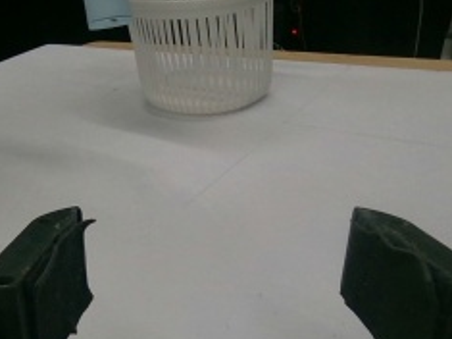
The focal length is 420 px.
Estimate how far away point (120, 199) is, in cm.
27.5
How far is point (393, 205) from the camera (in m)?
0.231
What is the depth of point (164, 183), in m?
0.282
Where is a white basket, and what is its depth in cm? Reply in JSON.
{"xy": [200, 33], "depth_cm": 31.8}
